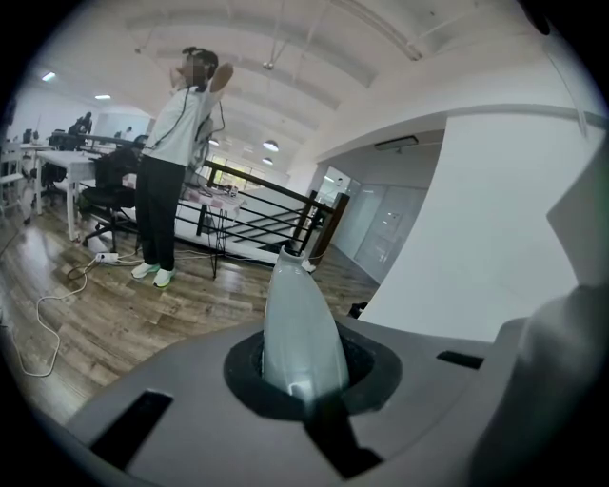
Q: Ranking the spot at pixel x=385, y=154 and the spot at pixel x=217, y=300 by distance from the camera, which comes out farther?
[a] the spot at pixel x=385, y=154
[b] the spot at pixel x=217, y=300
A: a
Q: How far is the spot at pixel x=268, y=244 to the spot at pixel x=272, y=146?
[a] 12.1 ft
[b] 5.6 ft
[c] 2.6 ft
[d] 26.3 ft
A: a
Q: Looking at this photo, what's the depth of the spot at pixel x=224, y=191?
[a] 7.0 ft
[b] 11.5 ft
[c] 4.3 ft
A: c
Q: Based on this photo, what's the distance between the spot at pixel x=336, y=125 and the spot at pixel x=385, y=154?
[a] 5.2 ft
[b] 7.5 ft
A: a
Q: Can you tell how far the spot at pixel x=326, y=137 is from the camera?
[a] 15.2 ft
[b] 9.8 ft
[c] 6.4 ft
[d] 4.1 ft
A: b
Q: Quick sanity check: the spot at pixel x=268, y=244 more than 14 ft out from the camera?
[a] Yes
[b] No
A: b
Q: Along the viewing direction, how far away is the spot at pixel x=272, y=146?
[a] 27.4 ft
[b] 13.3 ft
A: b
